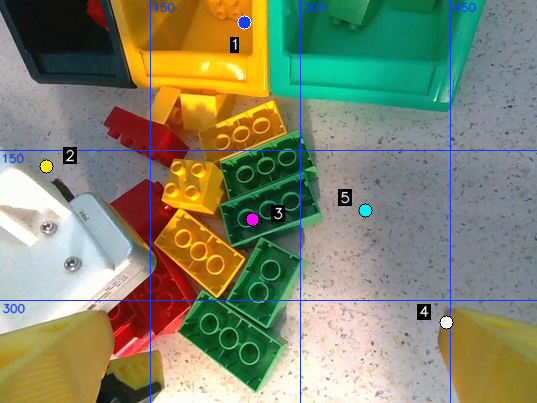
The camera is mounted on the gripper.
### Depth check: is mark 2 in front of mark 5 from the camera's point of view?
no

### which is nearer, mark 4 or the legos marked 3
Looks like mark 4.

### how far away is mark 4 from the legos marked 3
The distance is about 0.153 meters.

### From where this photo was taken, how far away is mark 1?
It's roughly 0.300 meters from the lens.

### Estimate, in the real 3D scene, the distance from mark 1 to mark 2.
It's about 0.233 meters.

